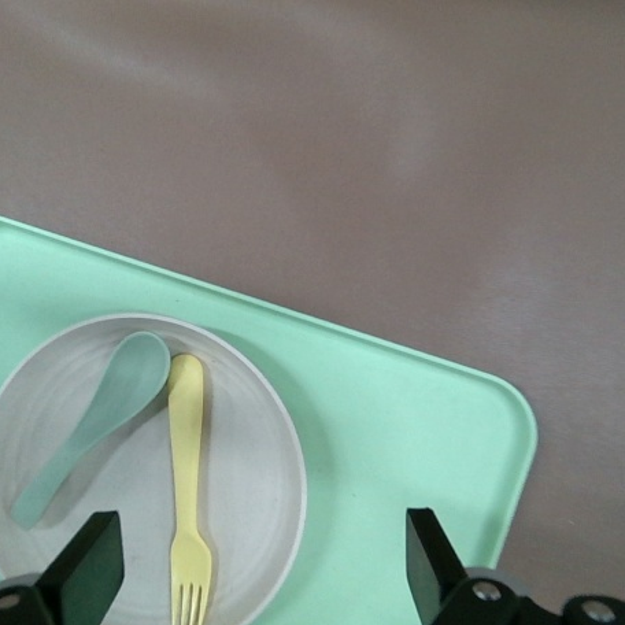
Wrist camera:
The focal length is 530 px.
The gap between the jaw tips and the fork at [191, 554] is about 17.9 centimeters.
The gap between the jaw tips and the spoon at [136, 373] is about 17.9 centimeters.
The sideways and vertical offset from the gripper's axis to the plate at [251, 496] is 1.7 centimeters to the left and 5.9 centimeters down.
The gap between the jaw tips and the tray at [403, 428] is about 16.6 centimeters.
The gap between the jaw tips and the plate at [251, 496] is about 16.3 centimeters.
